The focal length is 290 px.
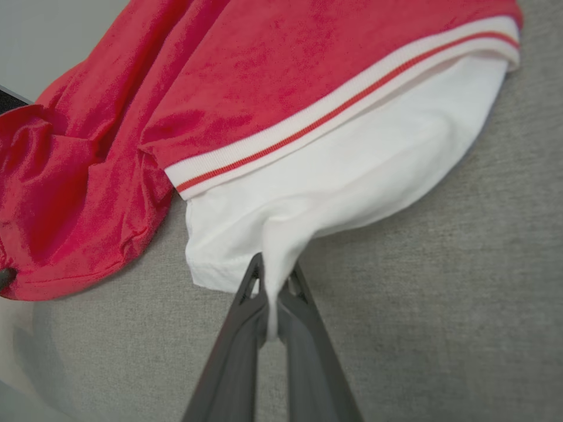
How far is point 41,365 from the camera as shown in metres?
0.25

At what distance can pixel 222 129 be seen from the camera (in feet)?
0.48

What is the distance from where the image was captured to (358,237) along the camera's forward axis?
11.8 cm

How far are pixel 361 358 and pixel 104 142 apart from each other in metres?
0.23

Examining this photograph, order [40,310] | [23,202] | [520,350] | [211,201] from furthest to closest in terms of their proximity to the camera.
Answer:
[40,310] → [23,202] → [211,201] → [520,350]

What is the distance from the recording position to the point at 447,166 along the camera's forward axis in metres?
0.10

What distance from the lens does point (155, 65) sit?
186 millimetres

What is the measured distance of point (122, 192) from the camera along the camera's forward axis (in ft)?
0.64

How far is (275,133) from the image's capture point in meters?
0.14

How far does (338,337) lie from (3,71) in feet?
3.66

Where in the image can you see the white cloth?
(339, 193)

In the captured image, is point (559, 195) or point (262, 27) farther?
point (262, 27)

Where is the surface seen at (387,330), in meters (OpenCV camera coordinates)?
(0.039, 0.044, 0.104)

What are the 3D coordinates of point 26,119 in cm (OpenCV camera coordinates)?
(-20.4, -7.4, 22.4)

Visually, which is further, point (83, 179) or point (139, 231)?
point (83, 179)

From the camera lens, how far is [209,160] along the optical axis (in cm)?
14.4

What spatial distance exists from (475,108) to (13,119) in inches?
11.89

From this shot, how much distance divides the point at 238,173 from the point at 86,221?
14.2cm
